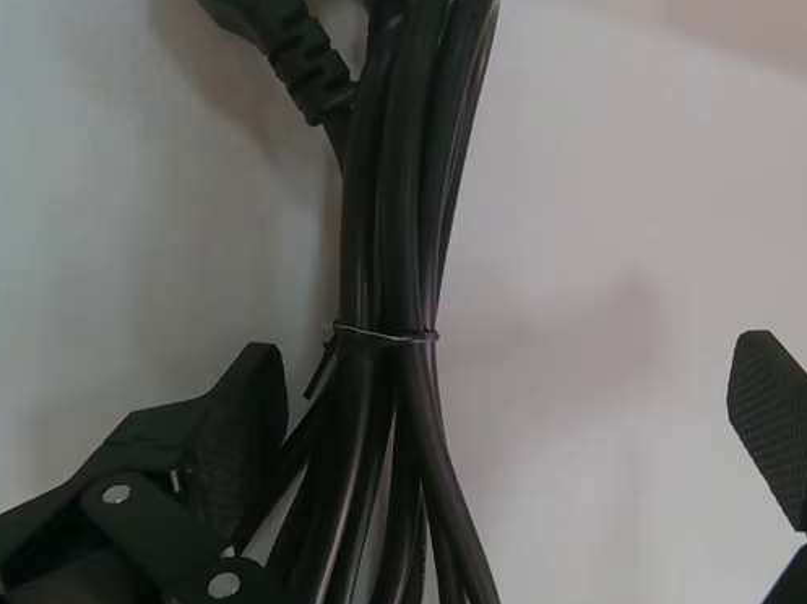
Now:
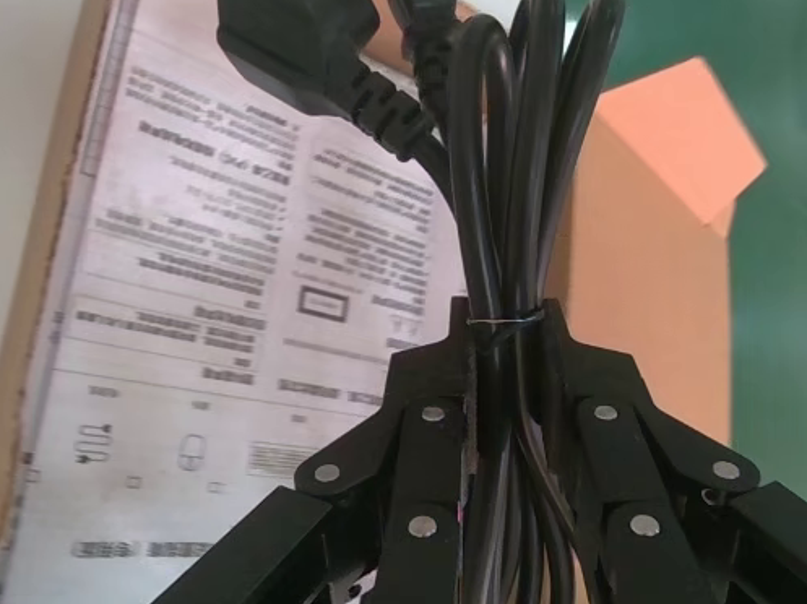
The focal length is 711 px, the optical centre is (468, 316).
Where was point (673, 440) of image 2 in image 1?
on the gripper
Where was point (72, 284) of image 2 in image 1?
out of view
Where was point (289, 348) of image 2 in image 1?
out of view
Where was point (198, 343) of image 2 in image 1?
out of view
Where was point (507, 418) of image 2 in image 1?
moved
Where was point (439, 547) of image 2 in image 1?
on the gripper
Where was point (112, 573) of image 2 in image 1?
out of view
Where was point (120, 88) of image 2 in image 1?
out of view
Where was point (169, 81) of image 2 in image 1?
out of view
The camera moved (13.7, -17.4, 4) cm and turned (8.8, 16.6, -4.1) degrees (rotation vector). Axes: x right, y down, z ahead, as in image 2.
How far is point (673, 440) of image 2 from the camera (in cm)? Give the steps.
Match in image 1: it moves with the camera, so can't triangulate
Estimated depth ~ 10.5 cm
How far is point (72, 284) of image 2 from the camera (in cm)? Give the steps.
Match in image 1: out of view, so can't triangulate
Estimated depth ~ 19.5 cm
